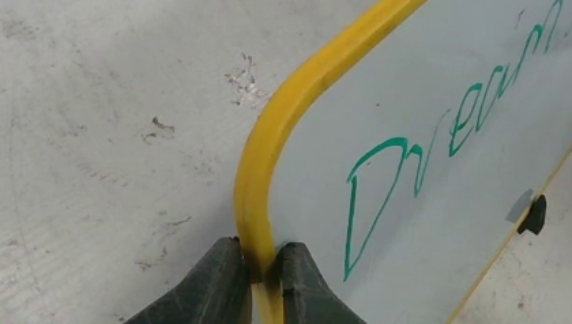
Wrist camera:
Q: The spot at (225, 2) is further than the spot at (104, 206) by how much (centimetres)?
A: about 7.4 centimeters
Q: The spot at (40, 214) is further than the spot at (377, 271) by how much (centimetres)?
A: about 10.1 centimeters
Q: The spot at (83, 164) is further than the spot at (490, 174) by how much (centimetres)?
A: about 5.2 centimeters
Q: Depth of the spot at (215, 228) from the viewer (centimetres)?
A: about 35.1 centimeters
Q: Between the spot at (83, 164) and the spot at (377, 271), what's the distance (centimetres)?
A: about 19.2 centimeters
Q: Based on this photo, what's the distance between the spot at (225, 2) and the spot at (490, 174) (centimetres)?
A: about 21.7 centimeters
Q: In the actual world, the spot at (40, 214) is how far from the spot at (215, 228) (centimetres)?
A: about 9.8 centimeters
